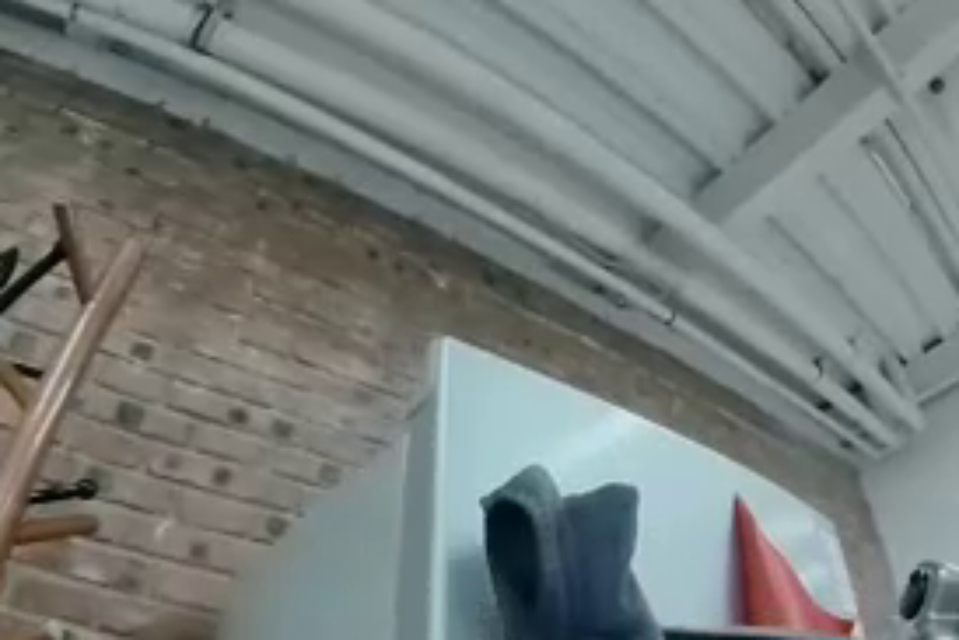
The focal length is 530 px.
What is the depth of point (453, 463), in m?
0.242
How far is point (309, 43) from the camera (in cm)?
108.8
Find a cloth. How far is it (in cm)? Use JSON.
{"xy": [565, 582], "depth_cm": 17.4}
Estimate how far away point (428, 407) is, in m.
0.265
